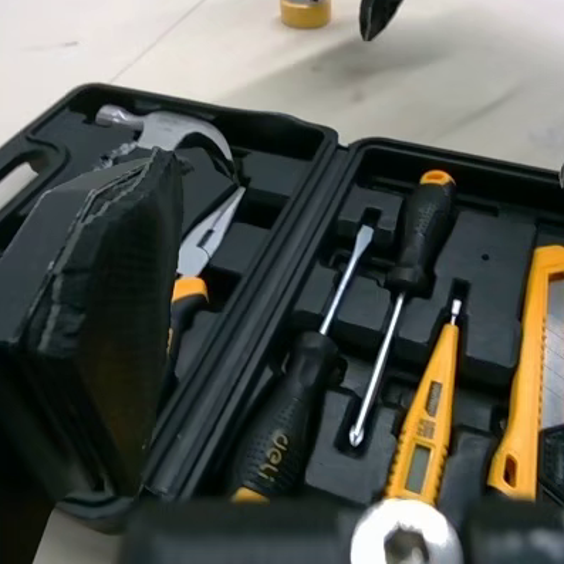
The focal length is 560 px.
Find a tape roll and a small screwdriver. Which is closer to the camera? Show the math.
Tape roll: pixel (301, 13), depth ≈ 49.5 cm
Small screwdriver: pixel (415, 478), depth ≈ 20.0 cm
Compare the depths: 20.0 < 49.5
Closer: small screwdriver
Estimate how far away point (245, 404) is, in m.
0.219
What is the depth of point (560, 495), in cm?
18.9
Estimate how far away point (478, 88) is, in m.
0.434
